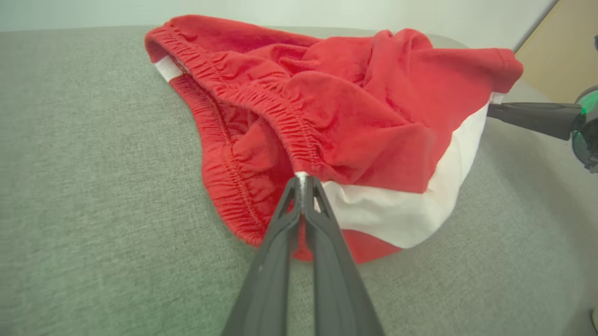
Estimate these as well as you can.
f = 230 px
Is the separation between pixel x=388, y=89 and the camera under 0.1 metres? no
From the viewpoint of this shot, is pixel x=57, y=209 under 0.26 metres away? yes
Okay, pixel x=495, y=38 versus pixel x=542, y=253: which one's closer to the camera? pixel x=542, y=253
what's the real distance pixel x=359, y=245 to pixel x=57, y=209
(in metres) approximately 0.163 metres
